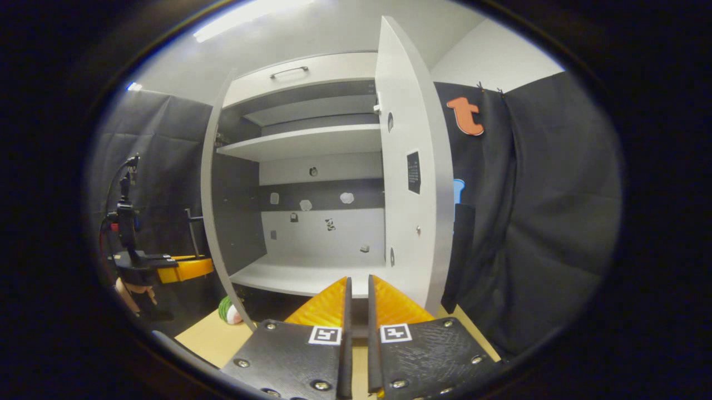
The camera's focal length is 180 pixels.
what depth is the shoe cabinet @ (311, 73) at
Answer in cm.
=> 29
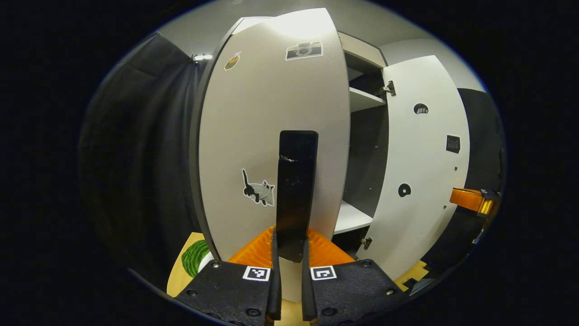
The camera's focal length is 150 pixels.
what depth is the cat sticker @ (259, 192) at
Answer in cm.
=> 15
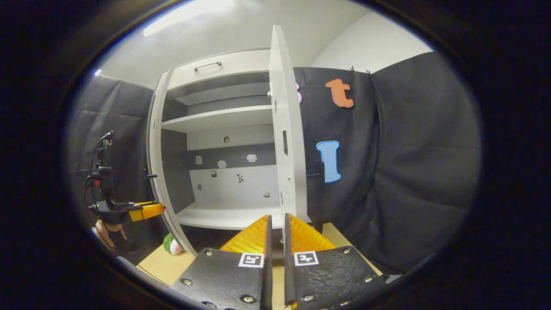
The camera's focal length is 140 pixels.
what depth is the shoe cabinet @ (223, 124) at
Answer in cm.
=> 49
